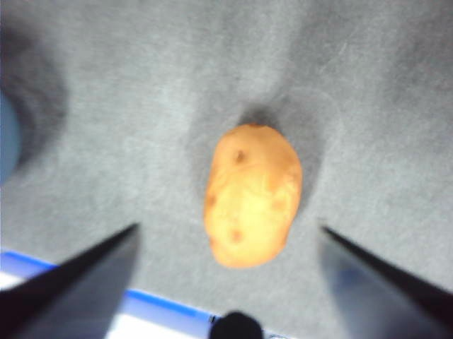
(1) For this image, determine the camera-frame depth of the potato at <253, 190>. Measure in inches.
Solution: 7.3in
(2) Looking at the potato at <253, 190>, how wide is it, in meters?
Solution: 0.058m
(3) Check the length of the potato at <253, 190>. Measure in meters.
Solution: 0.091m
